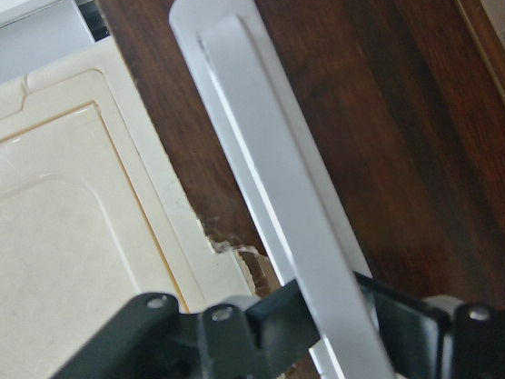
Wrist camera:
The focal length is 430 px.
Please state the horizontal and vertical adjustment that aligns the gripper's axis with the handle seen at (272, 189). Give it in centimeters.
1.8 cm left, 3.7 cm up.
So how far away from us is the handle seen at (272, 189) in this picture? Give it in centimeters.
12.3 cm.
